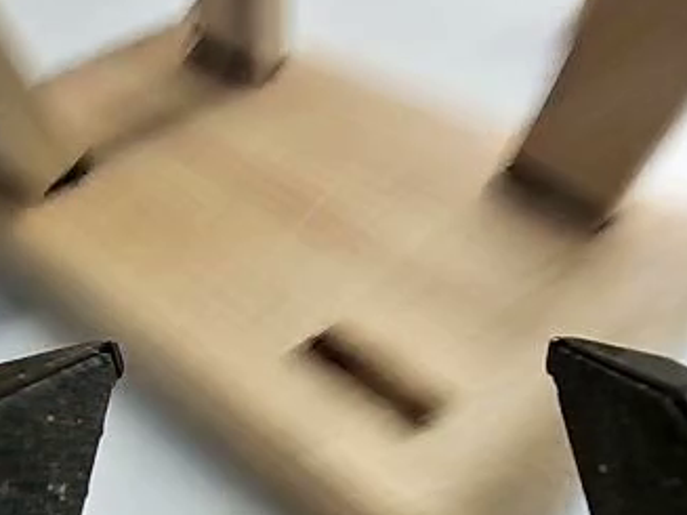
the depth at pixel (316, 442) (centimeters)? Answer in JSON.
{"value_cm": 14.3}
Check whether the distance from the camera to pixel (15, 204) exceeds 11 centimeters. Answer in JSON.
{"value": true}
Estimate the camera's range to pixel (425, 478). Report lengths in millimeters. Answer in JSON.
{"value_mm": 137}
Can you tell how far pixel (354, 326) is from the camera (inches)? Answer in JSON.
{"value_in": 6.7}
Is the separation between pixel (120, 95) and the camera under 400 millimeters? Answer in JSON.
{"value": true}
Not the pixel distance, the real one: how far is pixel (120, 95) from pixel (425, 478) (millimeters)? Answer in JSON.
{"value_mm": 196}
